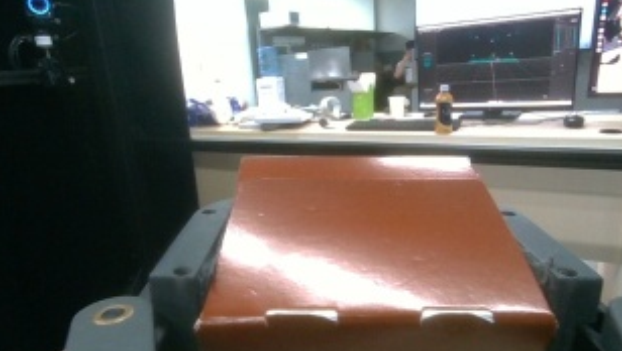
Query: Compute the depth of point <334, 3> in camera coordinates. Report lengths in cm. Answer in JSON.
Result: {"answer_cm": 475}
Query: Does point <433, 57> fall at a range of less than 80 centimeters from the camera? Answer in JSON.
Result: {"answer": false}
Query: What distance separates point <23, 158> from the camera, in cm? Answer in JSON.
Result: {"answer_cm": 129}
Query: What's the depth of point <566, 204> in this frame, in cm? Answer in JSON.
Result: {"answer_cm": 142}
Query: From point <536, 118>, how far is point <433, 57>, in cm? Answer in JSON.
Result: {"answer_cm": 46}
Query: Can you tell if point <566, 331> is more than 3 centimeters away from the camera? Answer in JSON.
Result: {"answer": true}
